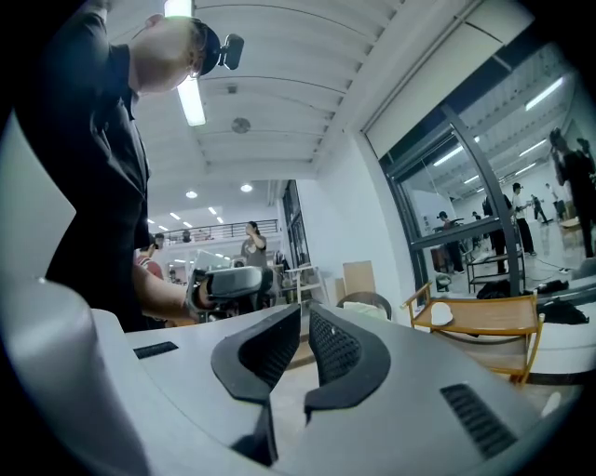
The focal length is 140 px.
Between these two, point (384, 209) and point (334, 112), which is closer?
point (384, 209)

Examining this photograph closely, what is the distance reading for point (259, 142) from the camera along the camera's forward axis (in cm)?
180.4

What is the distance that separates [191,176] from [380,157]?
8.847ft

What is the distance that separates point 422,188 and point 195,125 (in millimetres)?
2693

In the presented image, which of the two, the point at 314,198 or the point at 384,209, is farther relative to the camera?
the point at 314,198

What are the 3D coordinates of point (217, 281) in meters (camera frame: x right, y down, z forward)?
(-0.101, 0.052, 0.147)

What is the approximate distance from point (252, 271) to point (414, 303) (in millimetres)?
1659

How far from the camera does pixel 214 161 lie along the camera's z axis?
1.916m

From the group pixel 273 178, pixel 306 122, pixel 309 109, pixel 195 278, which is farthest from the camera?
pixel 273 178

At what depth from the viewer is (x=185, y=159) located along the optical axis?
1534 mm

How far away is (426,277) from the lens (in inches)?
47.43

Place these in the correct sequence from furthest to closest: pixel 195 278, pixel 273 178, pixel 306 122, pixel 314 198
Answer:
pixel 314 198
pixel 273 178
pixel 306 122
pixel 195 278

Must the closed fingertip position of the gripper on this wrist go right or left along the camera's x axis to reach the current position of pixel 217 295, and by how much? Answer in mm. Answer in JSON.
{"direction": "left", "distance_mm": 93}

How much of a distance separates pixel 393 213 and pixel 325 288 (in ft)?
4.988

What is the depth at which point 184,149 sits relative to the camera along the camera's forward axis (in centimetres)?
136.0

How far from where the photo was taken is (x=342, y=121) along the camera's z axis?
145.8 cm

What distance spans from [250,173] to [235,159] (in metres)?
0.350

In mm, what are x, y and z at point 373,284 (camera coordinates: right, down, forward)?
(778, 524, 1428)

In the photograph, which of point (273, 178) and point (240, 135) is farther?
point (273, 178)

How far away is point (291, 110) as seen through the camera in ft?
4.493

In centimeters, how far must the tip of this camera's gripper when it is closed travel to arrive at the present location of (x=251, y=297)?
6.7

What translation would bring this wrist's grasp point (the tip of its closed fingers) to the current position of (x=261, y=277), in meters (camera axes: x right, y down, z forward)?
(-0.037, -0.011, 0.033)

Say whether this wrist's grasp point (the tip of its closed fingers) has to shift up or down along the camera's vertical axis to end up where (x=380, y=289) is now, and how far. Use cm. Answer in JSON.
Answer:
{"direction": "down", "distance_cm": 50.9}

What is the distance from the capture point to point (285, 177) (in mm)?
2333

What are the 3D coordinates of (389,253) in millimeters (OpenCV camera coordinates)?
(808, 155, 1202)

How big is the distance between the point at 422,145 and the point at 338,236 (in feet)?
4.978

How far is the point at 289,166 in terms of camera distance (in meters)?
2.335
